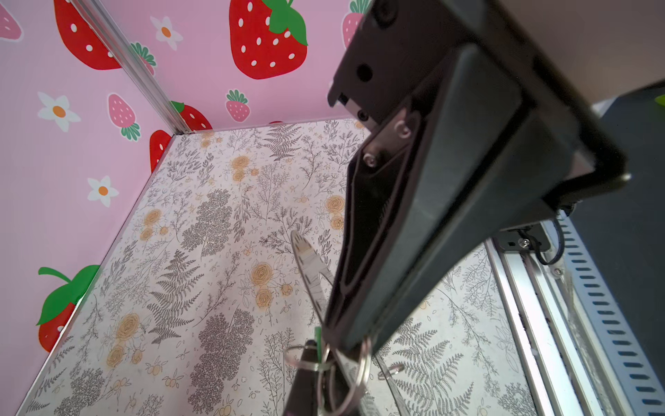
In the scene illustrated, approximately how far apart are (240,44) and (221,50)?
0.051 metres

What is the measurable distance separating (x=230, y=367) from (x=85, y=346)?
10.65 inches

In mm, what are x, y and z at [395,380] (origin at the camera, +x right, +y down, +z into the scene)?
(95, 196, 302)

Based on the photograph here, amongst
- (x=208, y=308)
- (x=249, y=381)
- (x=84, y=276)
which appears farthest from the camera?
(x=84, y=276)

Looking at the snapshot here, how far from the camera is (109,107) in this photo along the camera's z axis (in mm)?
523

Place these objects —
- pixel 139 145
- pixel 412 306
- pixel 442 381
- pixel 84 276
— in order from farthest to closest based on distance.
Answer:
1. pixel 139 145
2. pixel 84 276
3. pixel 442 381
4. pixel 412 306

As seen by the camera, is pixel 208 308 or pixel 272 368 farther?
pixel 208 308

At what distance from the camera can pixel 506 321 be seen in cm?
31.5

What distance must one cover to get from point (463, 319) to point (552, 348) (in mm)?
103

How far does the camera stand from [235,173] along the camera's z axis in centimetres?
54.5

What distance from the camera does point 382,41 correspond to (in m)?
0.074

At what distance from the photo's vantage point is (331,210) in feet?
1.476

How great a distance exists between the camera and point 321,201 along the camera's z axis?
18.31 inches

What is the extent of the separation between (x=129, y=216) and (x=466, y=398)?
70.3 centimetres

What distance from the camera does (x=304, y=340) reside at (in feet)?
1.119

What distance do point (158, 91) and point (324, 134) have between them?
46.3cm

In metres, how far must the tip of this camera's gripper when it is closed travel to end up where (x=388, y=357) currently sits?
0.269

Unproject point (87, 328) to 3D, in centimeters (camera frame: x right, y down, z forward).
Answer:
(-41.0, 17.7, 40.4)

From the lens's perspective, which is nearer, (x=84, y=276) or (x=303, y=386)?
(x=303, y=386)

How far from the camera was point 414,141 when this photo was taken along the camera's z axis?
63 millimetres

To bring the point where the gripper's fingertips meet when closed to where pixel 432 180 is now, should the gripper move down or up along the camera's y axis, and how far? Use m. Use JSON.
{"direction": "up", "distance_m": 0.060}

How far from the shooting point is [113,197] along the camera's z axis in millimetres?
524

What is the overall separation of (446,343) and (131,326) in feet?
1.634

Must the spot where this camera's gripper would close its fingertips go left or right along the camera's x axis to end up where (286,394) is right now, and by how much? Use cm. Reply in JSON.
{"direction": "left", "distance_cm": 4.7}

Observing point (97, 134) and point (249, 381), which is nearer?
point (249, 381)

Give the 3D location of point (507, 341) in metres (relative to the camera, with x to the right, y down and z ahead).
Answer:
(0.243, 0.149, 0.304)

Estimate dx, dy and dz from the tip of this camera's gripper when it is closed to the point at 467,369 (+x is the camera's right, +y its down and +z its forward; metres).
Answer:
(0.186, 0.128, 0.202)
